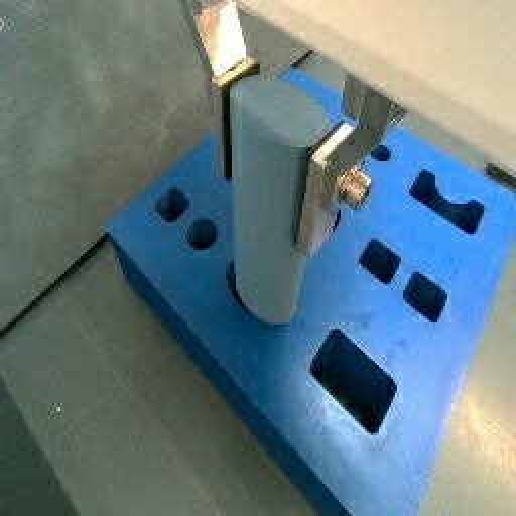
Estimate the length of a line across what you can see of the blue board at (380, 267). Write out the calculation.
Actual size ≈ 24.6 cm
Opposite edges: (226, 396), (487, 180)
Size in pixels = √((487 − 226)² + (396 − 180)²) = 339 px
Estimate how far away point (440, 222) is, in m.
0.236
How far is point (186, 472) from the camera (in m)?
0.205
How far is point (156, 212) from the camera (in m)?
0.240
